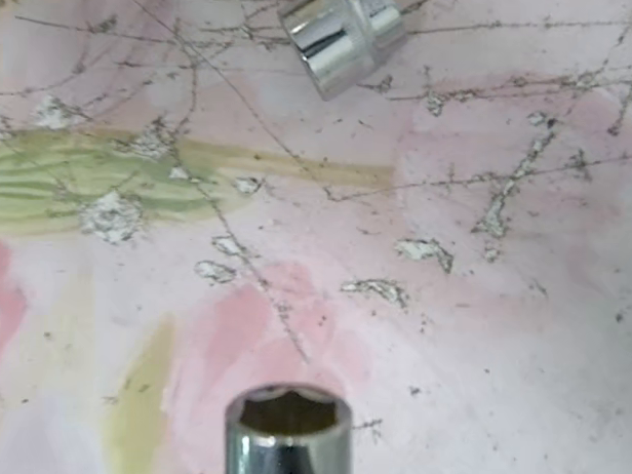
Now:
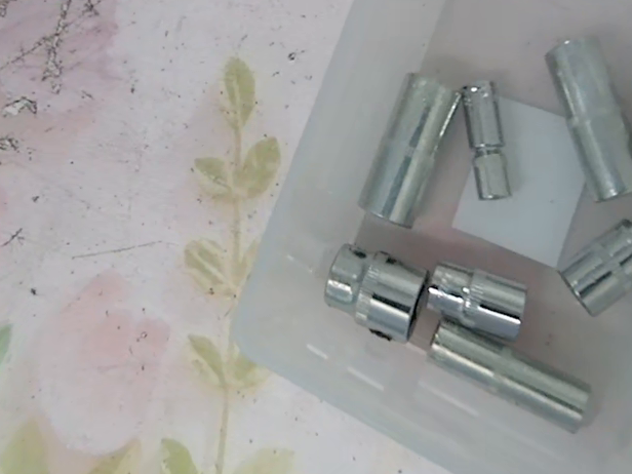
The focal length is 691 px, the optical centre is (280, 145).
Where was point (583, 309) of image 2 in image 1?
out of view
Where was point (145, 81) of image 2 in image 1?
out of view
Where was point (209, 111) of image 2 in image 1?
out of view
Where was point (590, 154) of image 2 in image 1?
out of view
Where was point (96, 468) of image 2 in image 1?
out of view
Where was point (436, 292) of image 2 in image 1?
out of view
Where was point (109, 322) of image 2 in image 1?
out of view
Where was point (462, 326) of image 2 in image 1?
out of view
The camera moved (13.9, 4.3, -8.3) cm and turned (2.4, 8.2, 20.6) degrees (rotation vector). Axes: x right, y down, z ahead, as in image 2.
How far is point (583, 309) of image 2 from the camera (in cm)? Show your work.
In image 1: out of view, so can't triangulate
Estimated depth: about 22.4 cm
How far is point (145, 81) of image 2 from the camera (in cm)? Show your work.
In image 1: out of view, so can't triangulate
Estimated depth: about 28.4 cm
